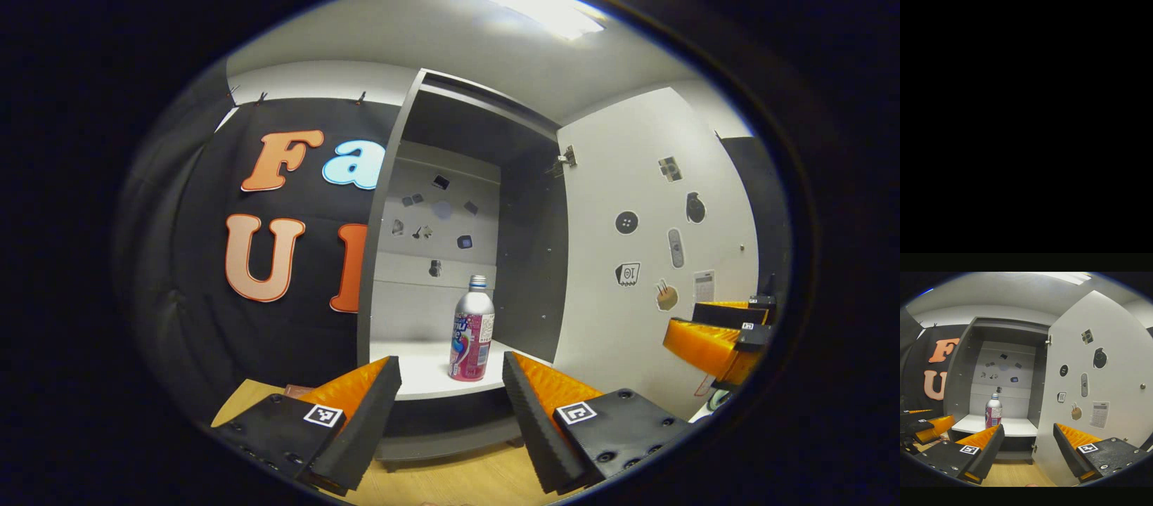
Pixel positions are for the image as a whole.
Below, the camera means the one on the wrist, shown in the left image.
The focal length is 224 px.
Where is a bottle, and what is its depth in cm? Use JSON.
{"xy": [472, 330], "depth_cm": 32.5}
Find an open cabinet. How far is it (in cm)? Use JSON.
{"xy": [393, 232], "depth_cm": 55.4}
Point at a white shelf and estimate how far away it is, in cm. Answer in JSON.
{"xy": [423, 372], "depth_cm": 33.3}
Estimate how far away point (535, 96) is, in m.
1.079
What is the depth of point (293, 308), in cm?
55.7
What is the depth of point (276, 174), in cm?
56.2
